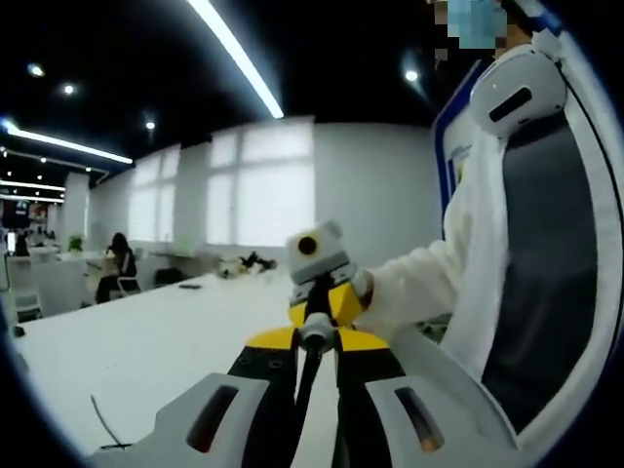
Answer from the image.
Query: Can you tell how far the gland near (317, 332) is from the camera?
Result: 0.3 ft
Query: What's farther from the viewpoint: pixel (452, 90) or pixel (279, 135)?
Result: Pixel (279, 135)
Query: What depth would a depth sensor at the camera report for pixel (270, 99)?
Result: 6.2 ft
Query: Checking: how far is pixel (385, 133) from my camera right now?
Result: 8.1 ft
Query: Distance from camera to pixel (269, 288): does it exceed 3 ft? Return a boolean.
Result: True
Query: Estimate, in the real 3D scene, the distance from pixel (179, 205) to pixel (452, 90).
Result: 13.4 ft
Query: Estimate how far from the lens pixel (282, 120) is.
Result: 8.5 ft
